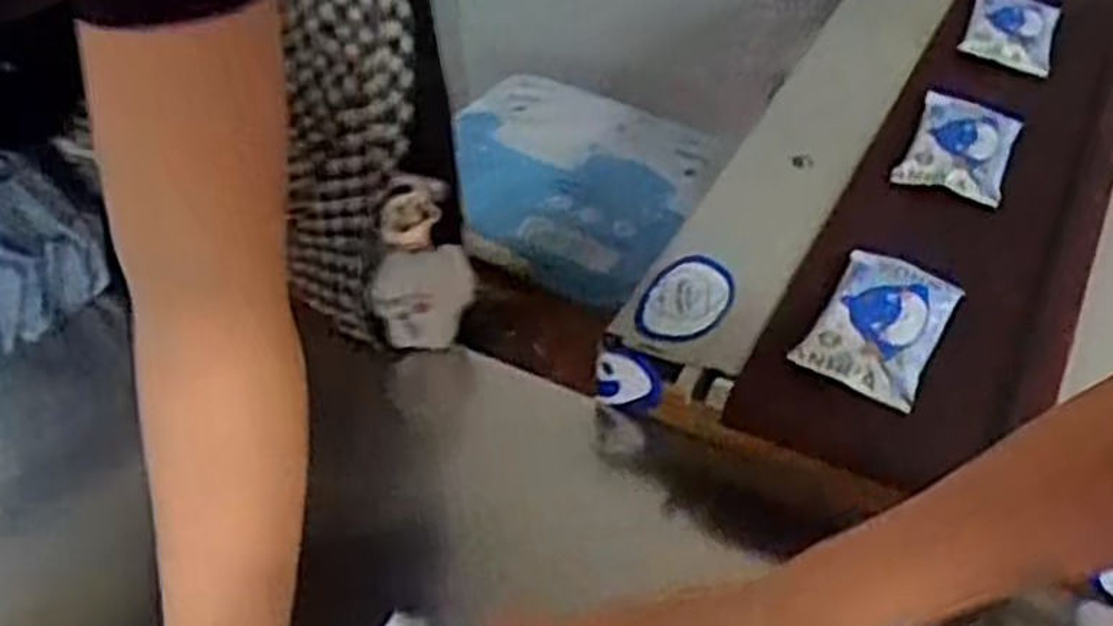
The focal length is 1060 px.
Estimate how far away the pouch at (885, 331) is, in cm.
76.4
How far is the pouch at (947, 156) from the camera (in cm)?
92.5
